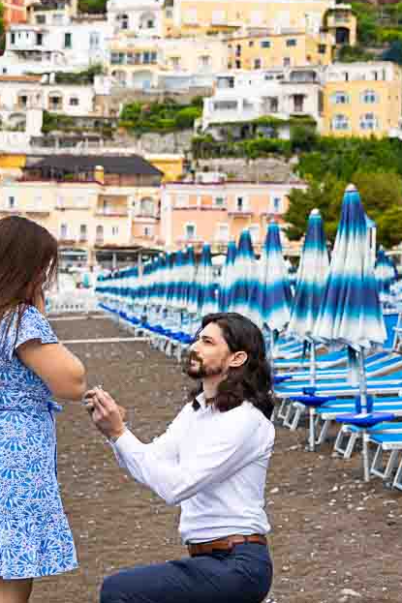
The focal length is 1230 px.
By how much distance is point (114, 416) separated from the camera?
4.45 m

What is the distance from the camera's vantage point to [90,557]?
7437 millimetres

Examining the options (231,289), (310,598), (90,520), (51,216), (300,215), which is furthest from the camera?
(51,216)

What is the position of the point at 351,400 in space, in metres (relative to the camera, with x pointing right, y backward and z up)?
(1.48, -12.22, -0.97)

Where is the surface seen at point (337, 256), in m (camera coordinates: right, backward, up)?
(1.28, -11.56, 0.43)

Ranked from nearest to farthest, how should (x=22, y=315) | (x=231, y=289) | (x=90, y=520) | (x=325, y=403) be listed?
1. (x=22, y=315)
2. (x=90, y=520)
3. (x=325, y=403)
4. (x=231, y=289)

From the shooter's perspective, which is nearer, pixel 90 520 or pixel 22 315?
pixel 22 315

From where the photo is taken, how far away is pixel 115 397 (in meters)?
17.0

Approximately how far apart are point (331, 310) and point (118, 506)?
330cm

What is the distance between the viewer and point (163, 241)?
67.1 metres

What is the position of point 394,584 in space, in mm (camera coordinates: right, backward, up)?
(1015, -6586, -1481)

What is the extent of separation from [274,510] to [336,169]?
199ft

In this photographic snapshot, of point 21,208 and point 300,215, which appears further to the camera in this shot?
point 21,208

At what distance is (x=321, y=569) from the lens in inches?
276

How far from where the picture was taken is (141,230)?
68196 mm

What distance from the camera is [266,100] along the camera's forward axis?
7510cm

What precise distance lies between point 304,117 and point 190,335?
174 ft

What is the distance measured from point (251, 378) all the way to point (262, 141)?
68.2m

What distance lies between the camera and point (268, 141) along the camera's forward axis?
72.0 meters

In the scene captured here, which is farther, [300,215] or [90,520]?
[300,215]

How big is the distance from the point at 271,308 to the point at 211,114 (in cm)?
5987

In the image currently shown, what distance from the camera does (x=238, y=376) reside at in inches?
182

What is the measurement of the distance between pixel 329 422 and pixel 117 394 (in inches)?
206
